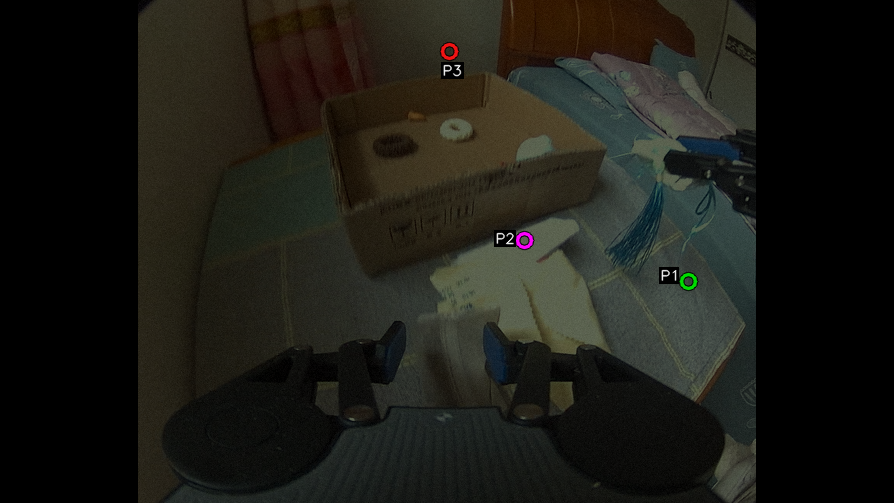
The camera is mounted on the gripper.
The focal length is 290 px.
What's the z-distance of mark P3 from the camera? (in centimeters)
101.7 centimeters
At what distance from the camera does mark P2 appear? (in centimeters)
22.0 centimeters
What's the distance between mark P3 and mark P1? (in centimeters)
124.4 centimeters
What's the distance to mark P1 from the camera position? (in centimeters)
22.9 centimeters
